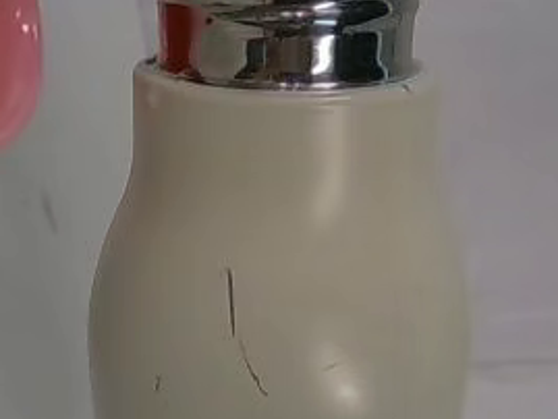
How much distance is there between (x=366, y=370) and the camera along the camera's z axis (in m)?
0.124

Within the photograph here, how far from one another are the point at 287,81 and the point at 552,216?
1.431 feet

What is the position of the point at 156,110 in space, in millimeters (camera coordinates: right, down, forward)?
(-18, -15, 123)

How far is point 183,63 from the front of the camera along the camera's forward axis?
0.122 metres

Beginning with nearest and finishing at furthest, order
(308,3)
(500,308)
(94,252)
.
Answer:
(308,3), (94,252), (500,308)

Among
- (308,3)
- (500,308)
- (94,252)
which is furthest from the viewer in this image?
(500,308)

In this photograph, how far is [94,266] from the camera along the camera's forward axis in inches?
14.53

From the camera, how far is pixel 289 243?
0.119 metres

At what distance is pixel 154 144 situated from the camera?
125 mm

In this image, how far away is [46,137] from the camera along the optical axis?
1.148 ft

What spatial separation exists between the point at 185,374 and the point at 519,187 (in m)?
0.431

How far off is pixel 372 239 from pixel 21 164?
232 mm

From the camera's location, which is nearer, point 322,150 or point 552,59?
point 322,150

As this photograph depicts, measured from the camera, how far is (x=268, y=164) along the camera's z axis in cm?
11.7

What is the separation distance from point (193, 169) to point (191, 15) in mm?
22

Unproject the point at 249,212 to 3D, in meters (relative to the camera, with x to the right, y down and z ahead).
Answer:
(-0.004, 0.001, 0.119)

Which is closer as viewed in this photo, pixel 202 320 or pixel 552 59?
pixel 202 320

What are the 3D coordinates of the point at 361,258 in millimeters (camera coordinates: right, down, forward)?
(12, 7, 122)

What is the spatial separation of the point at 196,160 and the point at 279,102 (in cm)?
1.5

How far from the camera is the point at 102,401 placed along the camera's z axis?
13.9 cm

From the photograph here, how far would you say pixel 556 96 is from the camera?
52.0cm

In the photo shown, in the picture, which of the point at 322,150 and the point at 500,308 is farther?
the point at 500,308

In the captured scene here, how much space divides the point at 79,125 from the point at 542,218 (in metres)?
0.294
